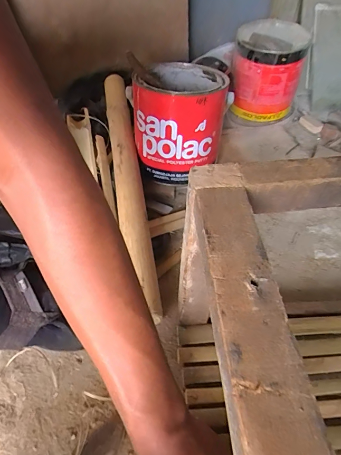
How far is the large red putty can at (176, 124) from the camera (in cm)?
54.8
